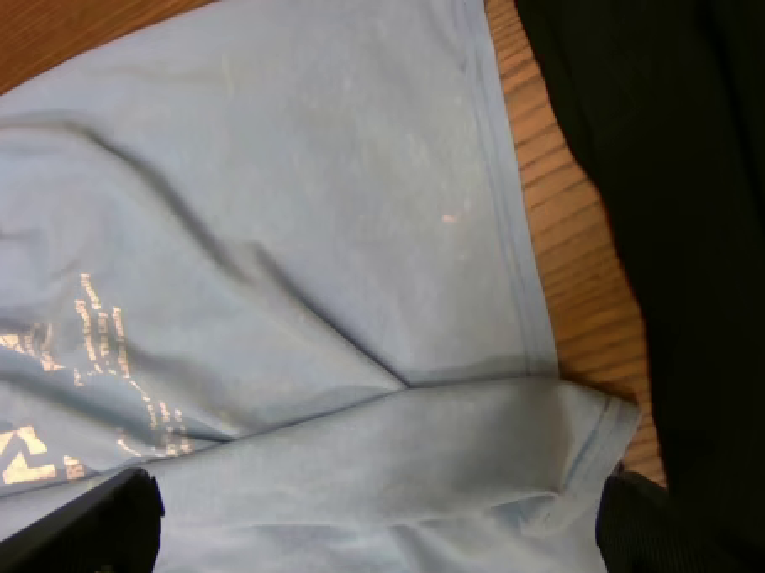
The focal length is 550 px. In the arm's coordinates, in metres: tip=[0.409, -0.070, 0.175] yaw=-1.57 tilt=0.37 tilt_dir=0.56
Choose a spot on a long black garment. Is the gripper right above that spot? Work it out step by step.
Long black garment: pixel (737, 103)
Where the gripper would land: (455, 330)
Error right in the picture ≈ 0.111 m
Error up in the picture ≈ 0.100 m
Picture right, in the arm's axes = (cos(yaw), sin(yaw)) = (cos(-1.57), sin(-1.57)) = (0.001, -1.000)
Picture up, in the arm's axes = (-sin(yaw), cos(yaw)) = (1.000, 0.001)
Move = error right * picture right + error up * picture up = 0.111 * (0.001, -1.000) + 0.100 * (1.000, 0.001) = (0.100, -0.111) m
Target = tip + move = (0.409, -0.070) + (0.100, -0.111) = (0.509, -0.181) m
Length of the move = sqrt(0.100^2 + (-0.111)^2) = 0.149 m
Lined up (within 0.02 m)? 0.149 >= 0.02, so no
